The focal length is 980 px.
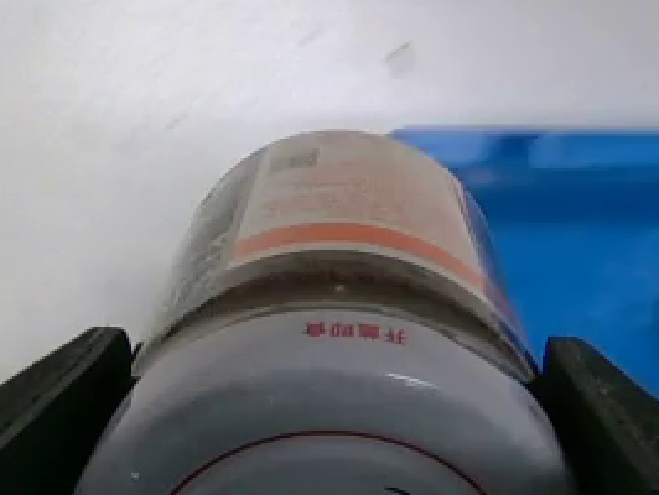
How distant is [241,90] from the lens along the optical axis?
358mm

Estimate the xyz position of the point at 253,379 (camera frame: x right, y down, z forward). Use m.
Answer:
(-0.007, 0.013, 0.097)

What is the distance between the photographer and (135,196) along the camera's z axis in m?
0.357

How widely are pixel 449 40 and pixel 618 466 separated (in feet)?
0.934

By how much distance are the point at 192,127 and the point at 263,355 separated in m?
0.268

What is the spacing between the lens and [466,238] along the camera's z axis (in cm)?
14.0

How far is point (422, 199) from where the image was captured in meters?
0.142

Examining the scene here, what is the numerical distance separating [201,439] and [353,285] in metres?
0.025

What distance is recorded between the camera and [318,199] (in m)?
0.134

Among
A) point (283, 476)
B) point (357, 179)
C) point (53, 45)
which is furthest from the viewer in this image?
point (53, 45)

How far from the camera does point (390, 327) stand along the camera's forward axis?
0.103m

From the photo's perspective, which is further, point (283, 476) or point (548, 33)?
point (548, 33)

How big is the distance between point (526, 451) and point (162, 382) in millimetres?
38

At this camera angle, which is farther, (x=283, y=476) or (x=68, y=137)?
(x=68, y=137)

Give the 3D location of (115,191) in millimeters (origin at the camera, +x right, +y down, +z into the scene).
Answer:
(-77, -20, 356)

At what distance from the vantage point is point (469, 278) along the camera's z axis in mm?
123

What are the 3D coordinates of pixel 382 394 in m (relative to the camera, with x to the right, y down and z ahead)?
(0.005, 0.015, 0.097)

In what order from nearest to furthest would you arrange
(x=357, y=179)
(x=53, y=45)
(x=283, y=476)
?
(x=283, y=476), (x=357, y=179), (x=53, y=45)

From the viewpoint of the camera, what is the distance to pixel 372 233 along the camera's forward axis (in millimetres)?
122

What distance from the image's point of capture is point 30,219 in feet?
1.161

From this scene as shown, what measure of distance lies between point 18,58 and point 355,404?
0.948 ft

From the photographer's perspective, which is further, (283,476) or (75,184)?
(75,184)
